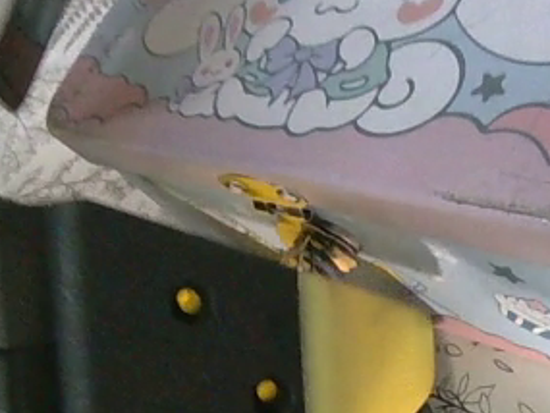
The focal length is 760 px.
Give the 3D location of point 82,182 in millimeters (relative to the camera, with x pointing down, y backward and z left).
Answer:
(-10, -337, 85)

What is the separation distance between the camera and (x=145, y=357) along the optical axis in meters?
0.103

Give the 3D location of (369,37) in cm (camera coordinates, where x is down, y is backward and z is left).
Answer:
(-3.2, -14.6, -1.8)

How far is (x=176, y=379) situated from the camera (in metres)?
0.104

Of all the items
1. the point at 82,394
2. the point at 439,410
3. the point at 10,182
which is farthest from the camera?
the point at 10,182

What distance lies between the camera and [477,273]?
0.445 ft

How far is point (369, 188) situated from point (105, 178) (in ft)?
0.722

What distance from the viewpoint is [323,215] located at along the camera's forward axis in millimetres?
150

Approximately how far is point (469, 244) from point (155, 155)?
77 mm

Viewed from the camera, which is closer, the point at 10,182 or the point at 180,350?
the point at 180,350

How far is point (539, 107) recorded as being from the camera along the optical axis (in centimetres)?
11.3

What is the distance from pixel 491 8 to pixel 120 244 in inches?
2.94

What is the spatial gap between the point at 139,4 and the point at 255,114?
7.4 cm

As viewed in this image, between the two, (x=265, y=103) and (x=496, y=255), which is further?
(x=265, y=103)

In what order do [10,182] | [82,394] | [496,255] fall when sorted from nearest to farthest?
[82,394], [496,255], [10,182]

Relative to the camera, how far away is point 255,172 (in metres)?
0.147

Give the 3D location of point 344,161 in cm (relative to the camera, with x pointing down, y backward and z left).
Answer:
(-0.8, -13.1, -1.2)

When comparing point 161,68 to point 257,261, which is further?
point 161,68

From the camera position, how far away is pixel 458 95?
124 millimetres

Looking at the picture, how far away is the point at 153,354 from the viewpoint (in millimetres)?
103

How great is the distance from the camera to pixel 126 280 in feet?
0.336

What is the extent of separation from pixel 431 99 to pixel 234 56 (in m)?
0.058

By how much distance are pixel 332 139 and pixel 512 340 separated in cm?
6.7
